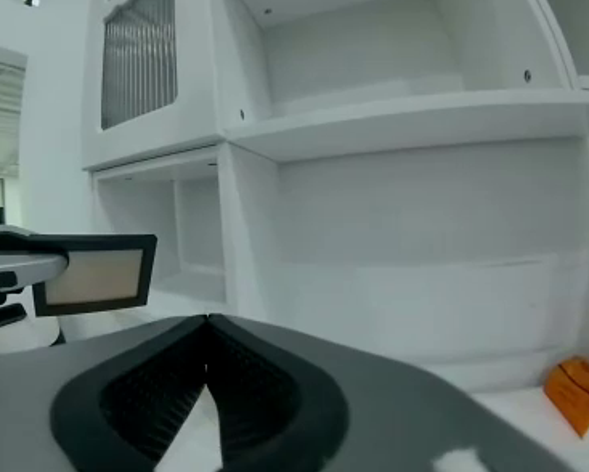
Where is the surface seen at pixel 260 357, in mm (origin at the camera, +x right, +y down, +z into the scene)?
(-10, 41, 80)

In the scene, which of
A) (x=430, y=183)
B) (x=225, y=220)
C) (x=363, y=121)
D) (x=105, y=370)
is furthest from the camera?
(x=430, y=183)

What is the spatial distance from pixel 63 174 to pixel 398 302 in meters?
1.227

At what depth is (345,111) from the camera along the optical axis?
0.234 metres

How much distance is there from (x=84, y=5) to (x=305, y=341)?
4.887 ft

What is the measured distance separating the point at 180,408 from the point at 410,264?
474mm

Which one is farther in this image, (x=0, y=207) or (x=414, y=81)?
(x=0, y=207)

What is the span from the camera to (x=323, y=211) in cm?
49.8

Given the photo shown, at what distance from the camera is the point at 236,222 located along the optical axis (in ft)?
0.953

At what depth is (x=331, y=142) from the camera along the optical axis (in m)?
0.343

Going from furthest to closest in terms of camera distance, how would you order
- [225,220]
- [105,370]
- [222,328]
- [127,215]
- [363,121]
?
1. [127,215]
2. [225,220]
3. [363,121]
4. [222,328]
5. [105,370]

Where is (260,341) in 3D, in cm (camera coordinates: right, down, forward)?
(-1.1, 4.0, 9.0)

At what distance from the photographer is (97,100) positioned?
284 mm

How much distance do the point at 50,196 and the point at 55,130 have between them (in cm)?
32.3

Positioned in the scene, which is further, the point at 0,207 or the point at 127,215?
the point at 0,207

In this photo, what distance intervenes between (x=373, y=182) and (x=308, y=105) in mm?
198

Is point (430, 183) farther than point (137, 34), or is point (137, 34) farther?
point (430, 183)

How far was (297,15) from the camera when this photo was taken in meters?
0.416

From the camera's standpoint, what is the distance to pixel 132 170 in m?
0.304

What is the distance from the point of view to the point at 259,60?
0.405 metres

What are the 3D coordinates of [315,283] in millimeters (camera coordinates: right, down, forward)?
(44, 98, 524)

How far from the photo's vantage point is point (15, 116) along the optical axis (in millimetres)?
1449

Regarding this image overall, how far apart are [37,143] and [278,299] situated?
4.629 ft
